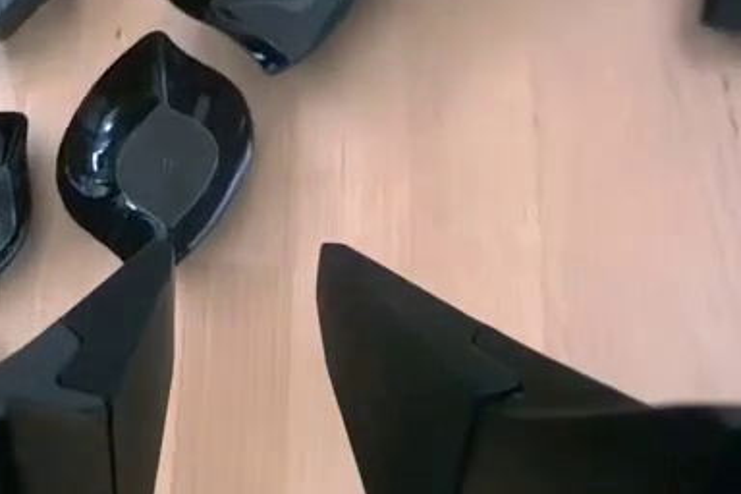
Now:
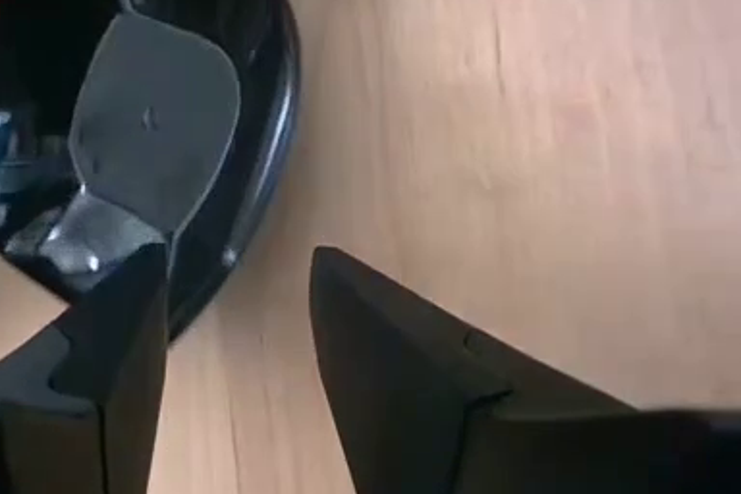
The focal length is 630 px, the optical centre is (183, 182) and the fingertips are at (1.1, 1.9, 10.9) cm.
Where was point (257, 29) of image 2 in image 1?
[234, 128]
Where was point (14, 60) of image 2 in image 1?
[96, 118]
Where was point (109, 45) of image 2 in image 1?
[150, 119]
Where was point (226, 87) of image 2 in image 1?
[211, 153]
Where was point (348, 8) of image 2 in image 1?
[278, 131]
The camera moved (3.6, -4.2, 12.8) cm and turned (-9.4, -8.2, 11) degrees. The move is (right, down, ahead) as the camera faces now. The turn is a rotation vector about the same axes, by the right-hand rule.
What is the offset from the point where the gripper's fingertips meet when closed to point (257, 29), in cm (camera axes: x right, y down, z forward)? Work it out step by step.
In image 1: (234, 128)
Lens distortion: small
Without the rotation = (234, 128) rotated by (9.4, 8.2, -11) degrees = (307, 1)
Parallax in x = 307 - 257 = 50 px
Pixels from centre = 307 - 183 = 124 px
Depth = (focal length * move right - pixels from centre * move ahead) / parallax = (630 * 3.6 - 124 * 12.8) / 50 = (2268 - 1587.2) / 50 = 680.8 / 50 = 13.6 cm
Right of the camera = (x - centre x) * depth / focal length = (257 - 183) * 13.6 / 630 = 1.6 cm
Down from the camera = (y - centre y) * depth / focal length = (29 - 182) * 13.6 / 630 = -3.3 cm
From the fingertips = (right, down, depth) - fingertips = (1.6, -3.3, 13.6) - (1.1, 1.9, 10.9) = (0.5, -5.2, 2.7) cm
If I closed now, would that point be between the fingertips? no
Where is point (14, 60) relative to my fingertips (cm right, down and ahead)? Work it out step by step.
In image 1: (96, 118)
Lens distortion: small
Without the rotation = (96, 118) rotated by (9.4, 8.2, -11) degrees = (164, 22)
Parallax in x = 164 - 14 = 150 px
Pixels from centre = 164 - 183 = -19 px
Depth = (focal length * move right - pixels from centre * move ahead) / parallax = (630 * 3.6 - (-19) * 12.8) / 150 = (2268 - (-243.2)) / 150 = 2511.2 / 150 = 16.7 cm
Right of the camera = (x - centre x) * depth / focal length = (14 - 183) * 16.7 / 630 = -4.5 cm
Down from the camera = (y - centre y) * depth / focal length = (60 - 182) * 16.7 / 630 = -3.2 cm
From the fingertips = (right, down, depth) - fingertips = (-4.5, -3.2, 16.7) - (1.1, 1.9, 10.9) = (-5.6, -5.1, 5.8) cm
If I closed now, would that point be between the fingertips? no
